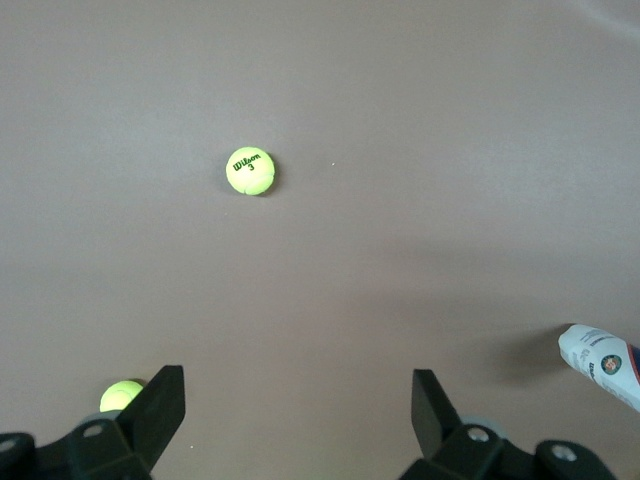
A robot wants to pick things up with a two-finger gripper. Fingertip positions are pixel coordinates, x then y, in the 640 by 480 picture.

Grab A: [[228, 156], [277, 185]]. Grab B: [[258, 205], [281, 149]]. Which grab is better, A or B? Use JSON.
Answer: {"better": "A", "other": "slips"}

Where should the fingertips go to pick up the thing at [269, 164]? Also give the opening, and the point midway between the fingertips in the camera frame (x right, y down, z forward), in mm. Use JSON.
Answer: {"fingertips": [[243, 200], [261, 143]], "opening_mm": 87, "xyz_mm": [-104, -106, 570]}

